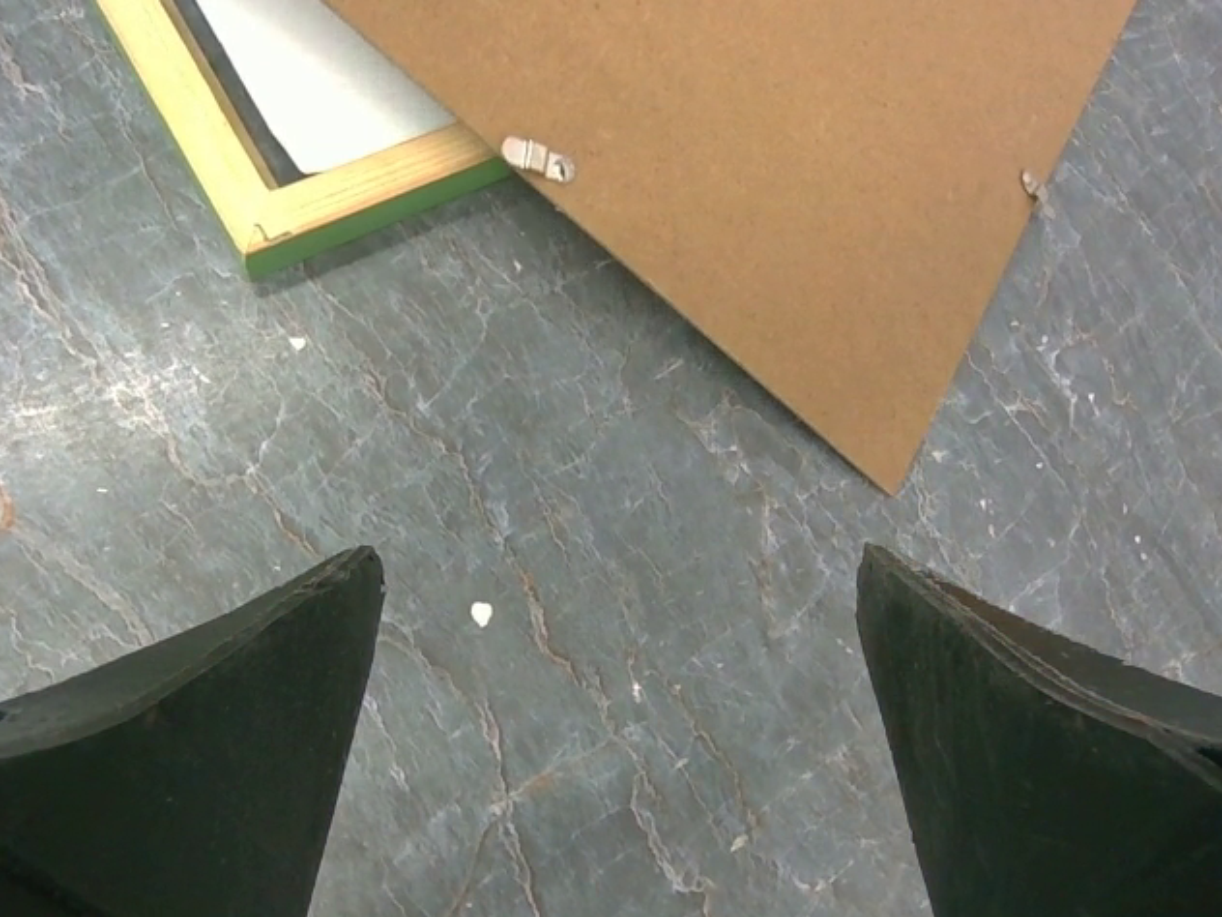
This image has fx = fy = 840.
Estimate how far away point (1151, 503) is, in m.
0.344
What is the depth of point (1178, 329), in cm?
36.5
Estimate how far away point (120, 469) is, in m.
0.230
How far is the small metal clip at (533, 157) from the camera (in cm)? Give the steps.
Real span ≈ 2.2 cm
Endpoints: (501, 146), (574, 171)
Span in pixels = √((574 - 501)² + (171 - 146)²) = 77 px
Depth = focal length × real span / span in pixels = 840 × 2.2 / 77 = 24.0 cm
